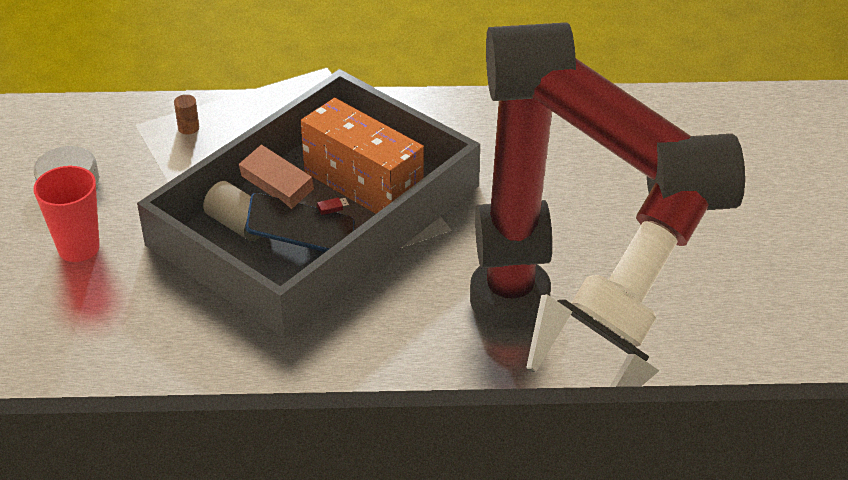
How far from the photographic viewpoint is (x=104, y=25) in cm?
344.0

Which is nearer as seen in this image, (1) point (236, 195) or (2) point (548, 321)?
(2) point (548, 321)

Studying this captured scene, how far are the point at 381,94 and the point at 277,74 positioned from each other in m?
1.299

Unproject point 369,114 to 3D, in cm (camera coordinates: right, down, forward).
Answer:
(-7.8, -17.9, 207.0)

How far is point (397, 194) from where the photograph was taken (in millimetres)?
1924

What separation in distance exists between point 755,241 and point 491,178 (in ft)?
1.207

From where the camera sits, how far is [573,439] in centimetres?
141.6

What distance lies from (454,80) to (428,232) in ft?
4.538

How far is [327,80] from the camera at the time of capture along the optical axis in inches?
81.11

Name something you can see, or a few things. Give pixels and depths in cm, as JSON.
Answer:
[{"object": "cup", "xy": [70, 211], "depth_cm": 182.8}, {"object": "cylinder", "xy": [229, 208], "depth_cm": 190.3}]

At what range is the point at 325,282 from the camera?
1.810m

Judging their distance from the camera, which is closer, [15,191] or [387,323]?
[387,323]

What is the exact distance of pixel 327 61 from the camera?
10.923ft

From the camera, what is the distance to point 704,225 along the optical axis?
1.944 metres

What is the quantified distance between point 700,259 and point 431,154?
0.399m

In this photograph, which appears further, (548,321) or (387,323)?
(387,323)

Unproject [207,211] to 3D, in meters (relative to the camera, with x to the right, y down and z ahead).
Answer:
(-0.287, -0.038, 1.930)

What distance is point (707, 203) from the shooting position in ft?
4.841
